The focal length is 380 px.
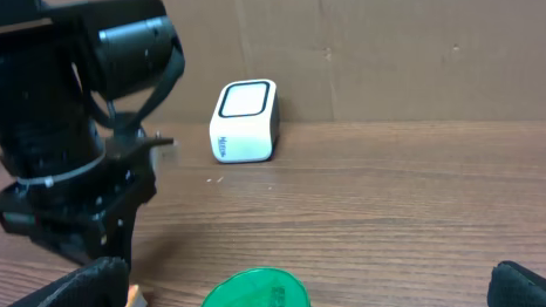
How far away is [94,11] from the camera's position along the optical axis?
0.25 metres

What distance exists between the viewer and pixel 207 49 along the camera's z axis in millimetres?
672

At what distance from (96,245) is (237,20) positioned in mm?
452

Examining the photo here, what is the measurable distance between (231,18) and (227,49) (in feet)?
0.18

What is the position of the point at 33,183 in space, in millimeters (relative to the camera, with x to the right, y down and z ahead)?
(-158, 20, 268)

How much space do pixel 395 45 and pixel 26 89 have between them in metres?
0.47

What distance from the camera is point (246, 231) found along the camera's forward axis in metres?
0.42

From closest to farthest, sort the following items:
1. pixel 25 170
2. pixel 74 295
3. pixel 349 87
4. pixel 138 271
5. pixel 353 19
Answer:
pixel 74 295, pixel 25 170, pixel 138 271, pixel 353 19, pixel 349 87

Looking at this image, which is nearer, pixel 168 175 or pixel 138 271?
pixel 138 271

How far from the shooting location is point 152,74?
27.7cm

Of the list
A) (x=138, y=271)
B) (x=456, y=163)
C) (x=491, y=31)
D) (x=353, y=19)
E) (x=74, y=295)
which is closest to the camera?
(x=74, y=295)

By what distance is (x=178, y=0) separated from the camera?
2.136 ft

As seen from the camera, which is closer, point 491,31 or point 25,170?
point 25,170

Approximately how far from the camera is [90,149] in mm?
278

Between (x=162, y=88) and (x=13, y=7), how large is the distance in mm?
96

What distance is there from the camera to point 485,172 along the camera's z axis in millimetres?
431

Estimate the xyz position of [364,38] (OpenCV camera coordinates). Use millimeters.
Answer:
(140, -175, 560)

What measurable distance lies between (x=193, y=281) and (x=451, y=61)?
0.45m

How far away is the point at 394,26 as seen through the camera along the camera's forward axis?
536 mm

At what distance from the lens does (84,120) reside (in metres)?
0.27

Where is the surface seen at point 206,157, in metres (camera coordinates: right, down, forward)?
(-0.101, 0.006, 0.603)

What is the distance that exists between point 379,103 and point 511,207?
27.6cm

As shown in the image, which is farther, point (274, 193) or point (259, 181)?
point (259, 181)
